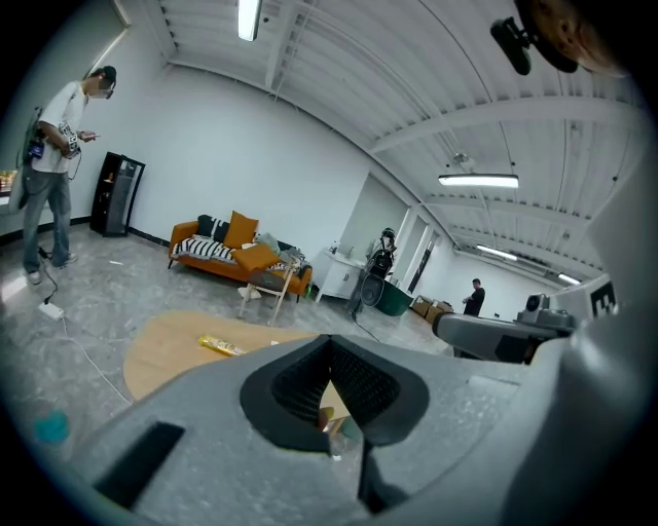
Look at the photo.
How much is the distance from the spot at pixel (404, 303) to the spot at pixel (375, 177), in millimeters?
2746 mm

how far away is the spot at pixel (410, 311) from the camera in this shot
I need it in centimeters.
421.8 cm

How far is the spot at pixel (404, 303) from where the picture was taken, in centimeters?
315.6 cm

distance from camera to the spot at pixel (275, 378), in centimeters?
5.7 cm

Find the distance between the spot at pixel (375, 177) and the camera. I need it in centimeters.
282.3 cm

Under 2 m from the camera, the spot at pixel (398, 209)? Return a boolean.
false

